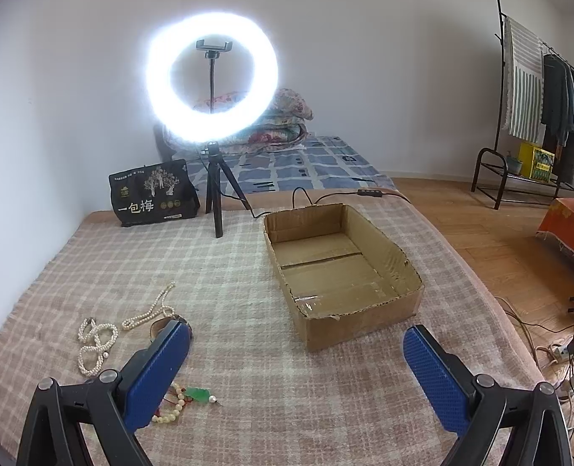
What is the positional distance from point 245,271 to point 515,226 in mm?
1687

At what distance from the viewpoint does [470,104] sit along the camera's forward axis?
1492 millimetres

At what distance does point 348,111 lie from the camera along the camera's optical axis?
1600 millimetres

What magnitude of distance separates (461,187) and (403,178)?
49.5cm

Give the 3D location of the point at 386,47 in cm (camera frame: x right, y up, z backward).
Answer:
(66.1, 127.9, -134.0)

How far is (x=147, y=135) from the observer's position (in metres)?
1.058

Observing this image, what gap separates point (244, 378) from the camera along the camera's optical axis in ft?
0.857

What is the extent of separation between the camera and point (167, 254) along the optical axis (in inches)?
19.13

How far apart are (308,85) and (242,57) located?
47.5cm

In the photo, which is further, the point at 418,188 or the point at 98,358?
the point at 418,188

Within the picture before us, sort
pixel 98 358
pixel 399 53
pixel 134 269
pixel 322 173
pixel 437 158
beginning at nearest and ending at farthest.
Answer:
1. pixel 98 358
2. pixel 134 269
3. pixel 322 173
4. pixel 399 53
5. pixel 437 158

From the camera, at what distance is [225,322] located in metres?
0.335

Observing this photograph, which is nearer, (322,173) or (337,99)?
(322,173)

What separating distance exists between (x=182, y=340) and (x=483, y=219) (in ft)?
5.593

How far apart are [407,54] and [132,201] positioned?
1867 mm

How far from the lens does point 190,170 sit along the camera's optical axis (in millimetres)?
1064

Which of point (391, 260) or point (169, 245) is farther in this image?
point (169, 245)

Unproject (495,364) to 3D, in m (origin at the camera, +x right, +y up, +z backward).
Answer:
(0.277, -0.170, -0.227)

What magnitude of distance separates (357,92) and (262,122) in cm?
80.0

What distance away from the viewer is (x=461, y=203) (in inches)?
57.04

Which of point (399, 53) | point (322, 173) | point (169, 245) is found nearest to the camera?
point (169, 245)

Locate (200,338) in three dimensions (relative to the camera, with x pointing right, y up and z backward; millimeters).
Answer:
(-115, -139, -311)

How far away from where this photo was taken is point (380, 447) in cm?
17.6
